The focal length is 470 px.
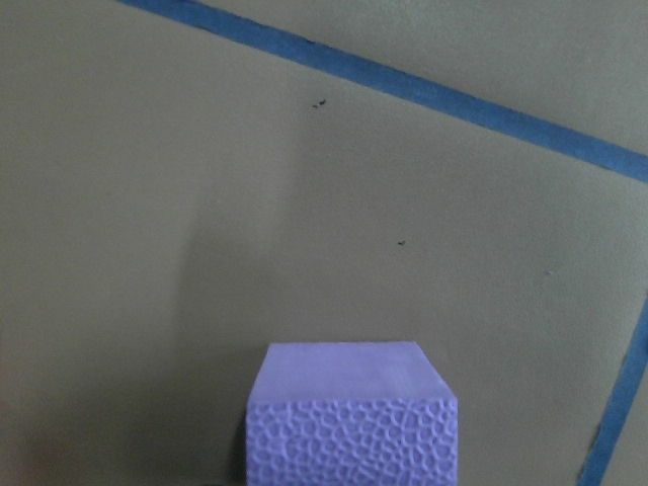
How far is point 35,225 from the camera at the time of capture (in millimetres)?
186

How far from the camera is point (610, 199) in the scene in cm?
19.0

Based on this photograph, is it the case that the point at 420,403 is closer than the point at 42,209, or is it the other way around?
the point at 420,403

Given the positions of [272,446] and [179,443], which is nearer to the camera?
[272,446]

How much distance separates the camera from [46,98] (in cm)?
18.3

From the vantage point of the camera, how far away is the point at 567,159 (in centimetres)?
18.9

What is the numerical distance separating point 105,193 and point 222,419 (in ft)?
0.34

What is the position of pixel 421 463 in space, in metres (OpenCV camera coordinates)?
(0.027, 0.063, 0.132)

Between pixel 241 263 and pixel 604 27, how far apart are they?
0.17 metres

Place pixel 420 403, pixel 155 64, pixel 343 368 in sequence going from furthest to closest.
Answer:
pixel 155 64
pixel 343 368
pixel 420 403

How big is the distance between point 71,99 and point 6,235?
0.197 feet

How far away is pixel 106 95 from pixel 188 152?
0.04 metres

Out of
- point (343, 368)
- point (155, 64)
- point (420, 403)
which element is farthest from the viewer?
point (155, 64)

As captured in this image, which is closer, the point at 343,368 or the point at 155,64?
the point at 343,368

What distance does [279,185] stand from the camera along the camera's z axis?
0.614 feet

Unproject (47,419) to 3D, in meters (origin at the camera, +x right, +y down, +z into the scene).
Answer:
(-0.114, 0.073, 0.191)

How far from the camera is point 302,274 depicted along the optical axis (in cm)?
18.9

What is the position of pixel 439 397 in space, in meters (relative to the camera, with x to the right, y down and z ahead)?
(0.033, 0.044, 0.133)

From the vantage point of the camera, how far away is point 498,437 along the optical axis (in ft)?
0.64

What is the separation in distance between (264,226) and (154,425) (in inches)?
3.69

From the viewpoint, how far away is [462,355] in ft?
0.63

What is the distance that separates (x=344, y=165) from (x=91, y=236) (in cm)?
10.5

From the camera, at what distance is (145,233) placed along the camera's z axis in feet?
0.61
